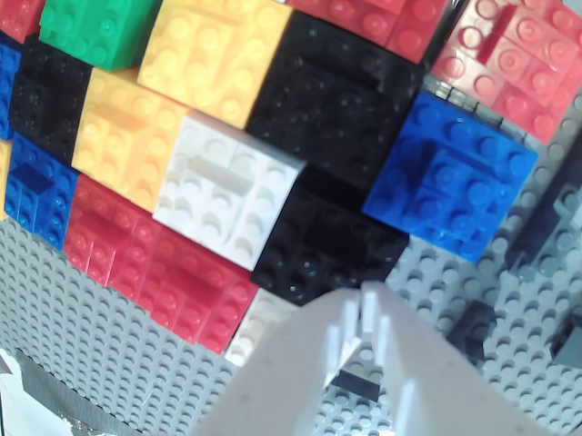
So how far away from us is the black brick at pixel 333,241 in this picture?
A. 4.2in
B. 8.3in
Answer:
A
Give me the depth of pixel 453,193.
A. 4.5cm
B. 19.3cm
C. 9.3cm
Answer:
C
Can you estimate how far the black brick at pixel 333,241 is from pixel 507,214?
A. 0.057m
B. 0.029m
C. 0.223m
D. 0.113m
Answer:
A
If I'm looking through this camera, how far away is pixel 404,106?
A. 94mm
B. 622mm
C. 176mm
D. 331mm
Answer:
A
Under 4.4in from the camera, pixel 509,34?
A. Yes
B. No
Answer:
A
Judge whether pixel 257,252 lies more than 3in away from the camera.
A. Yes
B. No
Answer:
A
